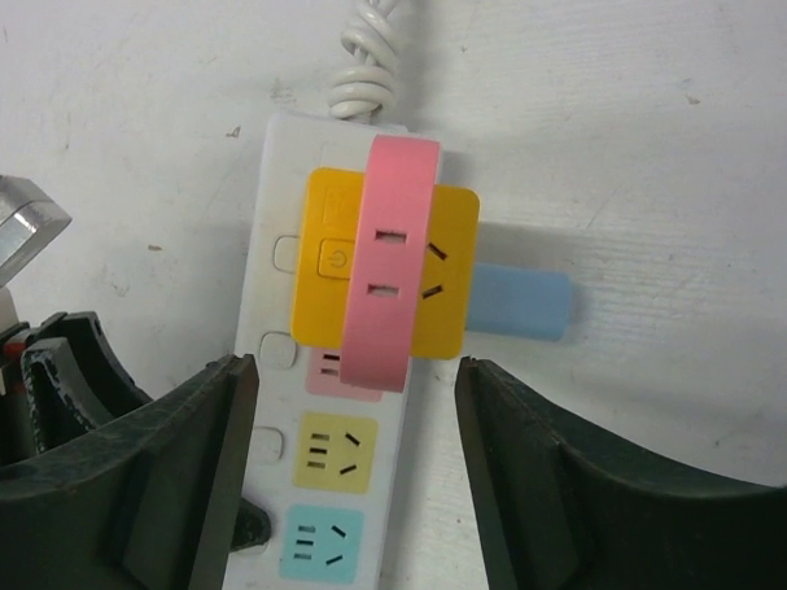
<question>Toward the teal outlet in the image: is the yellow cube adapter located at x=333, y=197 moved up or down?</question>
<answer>Down</answer>
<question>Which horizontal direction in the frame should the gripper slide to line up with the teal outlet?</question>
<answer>Left</answer>
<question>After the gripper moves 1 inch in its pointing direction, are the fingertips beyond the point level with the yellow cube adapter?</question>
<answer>No</answer>
